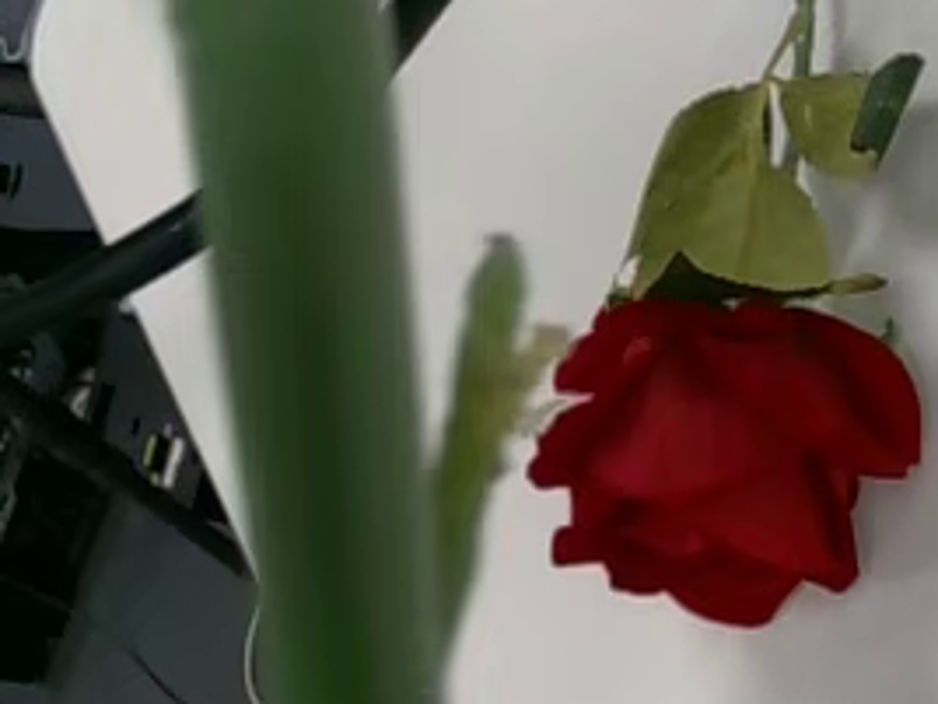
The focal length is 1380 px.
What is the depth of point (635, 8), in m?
0.42
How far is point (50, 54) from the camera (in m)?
0.94
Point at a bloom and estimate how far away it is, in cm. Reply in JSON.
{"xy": [719, 464], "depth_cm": 28.1}
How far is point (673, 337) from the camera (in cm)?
29.6
